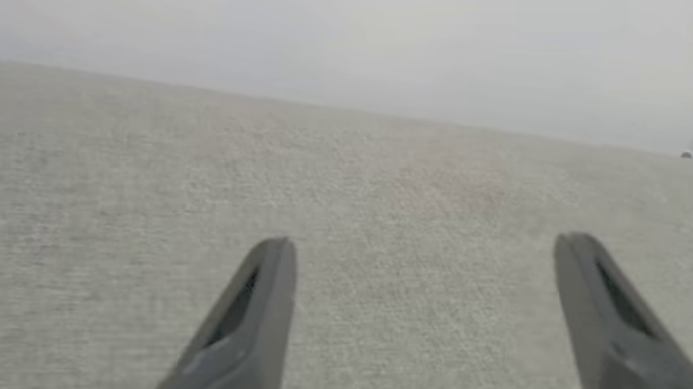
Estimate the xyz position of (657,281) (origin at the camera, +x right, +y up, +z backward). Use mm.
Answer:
(146, -41, -292)

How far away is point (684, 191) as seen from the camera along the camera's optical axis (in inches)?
15.53

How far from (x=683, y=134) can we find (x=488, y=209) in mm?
497

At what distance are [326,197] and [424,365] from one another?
0.309ft

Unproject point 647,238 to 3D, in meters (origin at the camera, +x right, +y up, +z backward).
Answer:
(0.157, -0.023, -0.325)

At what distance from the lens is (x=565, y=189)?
349 mm

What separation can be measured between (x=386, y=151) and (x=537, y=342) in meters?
0.134

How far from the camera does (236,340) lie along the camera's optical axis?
0.268 ft

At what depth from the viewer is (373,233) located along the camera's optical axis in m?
0.274

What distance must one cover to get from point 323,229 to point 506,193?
111mm

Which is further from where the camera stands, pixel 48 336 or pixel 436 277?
pixel 436 277

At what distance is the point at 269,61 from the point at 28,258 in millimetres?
313

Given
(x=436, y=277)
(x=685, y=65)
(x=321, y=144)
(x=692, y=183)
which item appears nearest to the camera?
(x=436, y=277)

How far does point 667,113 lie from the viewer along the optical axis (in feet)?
2.173

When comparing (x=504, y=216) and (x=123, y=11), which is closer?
(x=504, y=216)

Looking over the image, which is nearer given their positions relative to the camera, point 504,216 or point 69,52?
point 504,216

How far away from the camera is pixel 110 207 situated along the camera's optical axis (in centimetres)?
25.0

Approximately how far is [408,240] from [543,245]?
2.68 inches

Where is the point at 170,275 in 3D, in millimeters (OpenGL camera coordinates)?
(-58, -26, -228)

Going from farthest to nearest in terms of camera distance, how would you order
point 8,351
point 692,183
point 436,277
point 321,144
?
1. point 692,183
2. point 321,144
3. point 436,277
4. point 8,351

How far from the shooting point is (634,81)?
621mm

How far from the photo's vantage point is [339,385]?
207 millimetres

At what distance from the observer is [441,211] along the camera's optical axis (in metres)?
0.301
